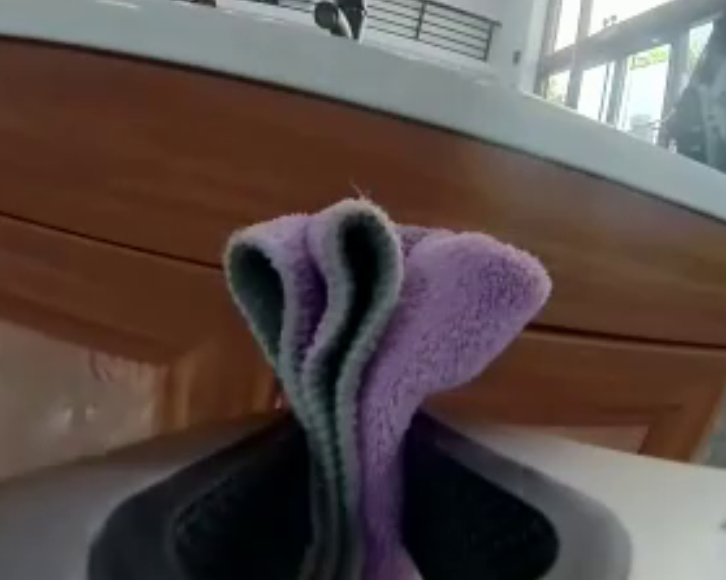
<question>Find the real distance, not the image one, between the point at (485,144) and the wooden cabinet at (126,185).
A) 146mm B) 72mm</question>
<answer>A) 146mm</answer>
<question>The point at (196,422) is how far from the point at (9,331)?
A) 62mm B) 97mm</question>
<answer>B) 97mm</answer>
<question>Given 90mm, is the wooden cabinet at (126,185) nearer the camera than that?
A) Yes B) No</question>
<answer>B) No</answer>
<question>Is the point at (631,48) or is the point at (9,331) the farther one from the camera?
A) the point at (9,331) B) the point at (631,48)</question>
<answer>B) the point at (631,48)</answer>
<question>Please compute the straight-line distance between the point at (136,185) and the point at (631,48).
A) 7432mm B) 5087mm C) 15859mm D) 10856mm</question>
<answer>B) 5087mm</answer>
